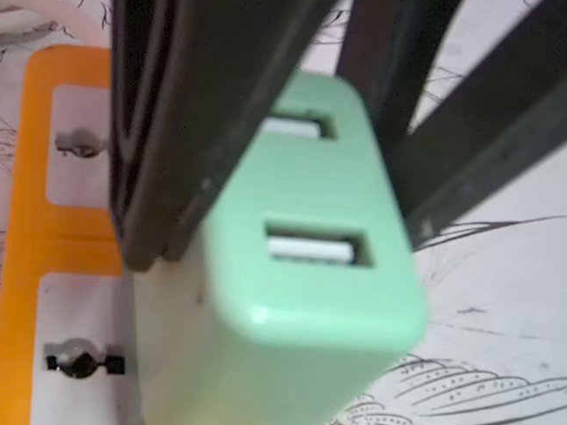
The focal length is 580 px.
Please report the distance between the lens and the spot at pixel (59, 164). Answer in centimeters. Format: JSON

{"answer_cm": 11.8}

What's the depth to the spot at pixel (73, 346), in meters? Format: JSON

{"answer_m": 0.097}

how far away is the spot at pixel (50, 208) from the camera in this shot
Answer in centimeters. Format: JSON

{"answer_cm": 11.1}

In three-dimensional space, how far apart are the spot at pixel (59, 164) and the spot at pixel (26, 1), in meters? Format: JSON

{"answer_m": 0.127}

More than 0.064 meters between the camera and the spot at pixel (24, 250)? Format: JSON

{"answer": true}

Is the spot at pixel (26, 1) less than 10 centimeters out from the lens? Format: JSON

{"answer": false}

